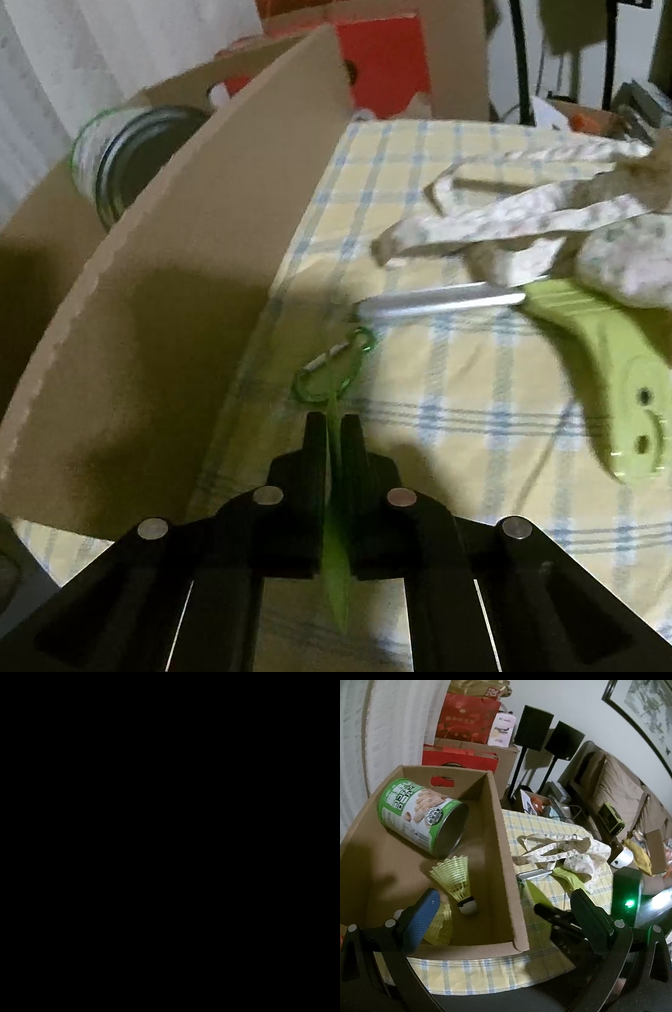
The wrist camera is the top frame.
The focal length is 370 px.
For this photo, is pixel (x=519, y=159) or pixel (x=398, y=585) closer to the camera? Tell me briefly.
Comparing how far pixel (x=519, y=159) and pixel (x=398, y=585) are from the camera, the nearer is pixel (x=398, y=585).
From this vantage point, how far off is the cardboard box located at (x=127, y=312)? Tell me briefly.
In camera coordinates, the cardboard box located at (x=127, y=312) has a depth of 4.2 inches.
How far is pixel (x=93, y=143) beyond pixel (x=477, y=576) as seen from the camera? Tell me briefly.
Measured from the camera, pixel (x=93, y=143) sits behind pixel (x=477, y=576) by 5.0 inches.
